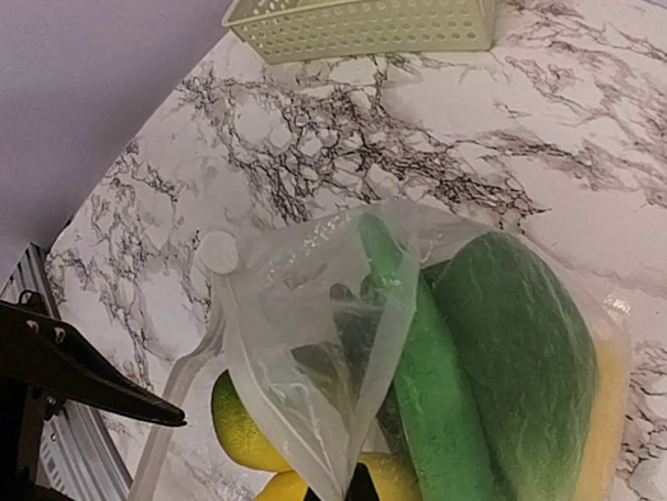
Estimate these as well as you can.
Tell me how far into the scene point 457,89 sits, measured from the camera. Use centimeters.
37.4 centimeters
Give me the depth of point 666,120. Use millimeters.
279 millimeters
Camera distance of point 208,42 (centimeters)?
62.8 centimeters
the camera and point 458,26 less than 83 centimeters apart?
yes
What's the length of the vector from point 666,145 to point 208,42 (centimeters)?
63.1 centimeters
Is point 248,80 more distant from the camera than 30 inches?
no
